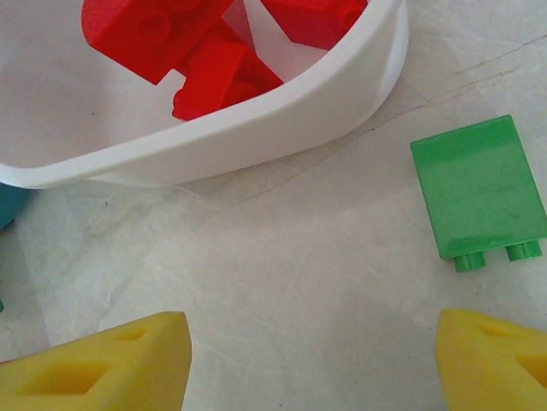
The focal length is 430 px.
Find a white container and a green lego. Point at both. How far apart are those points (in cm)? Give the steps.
White container: at (55, 114), depth ≈ 17.5 cm
Green lego: at (474, 171), depth ≈ 12.9 cm
Offset across the image ≈ 15.7 cm
Depth offset = 17.5 - 12.9 = 4.6 cm
Straight-line distance = sqrt(offset across the image^2 + depth offset^2) = sqrt(15.7^2 + 4.6^2) = 16.4 cm
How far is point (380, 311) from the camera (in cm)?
14.4
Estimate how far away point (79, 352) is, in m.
0.07
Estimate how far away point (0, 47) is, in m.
0.16
